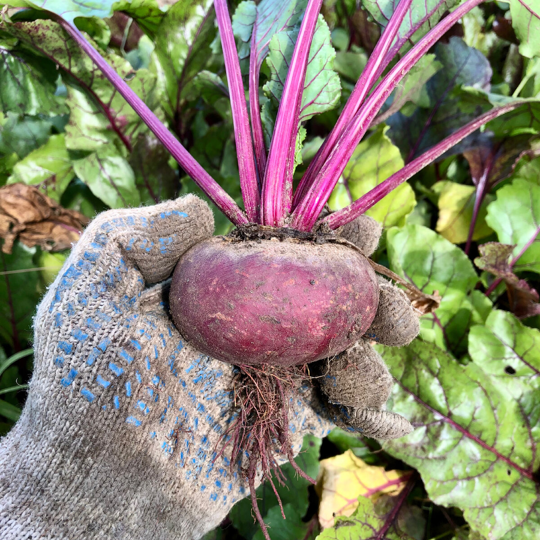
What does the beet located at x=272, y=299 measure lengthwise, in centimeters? 8.9 centimeters
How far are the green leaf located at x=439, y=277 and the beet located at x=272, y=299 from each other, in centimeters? 14.8 centimeters
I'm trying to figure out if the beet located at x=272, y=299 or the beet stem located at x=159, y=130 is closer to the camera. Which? the beet
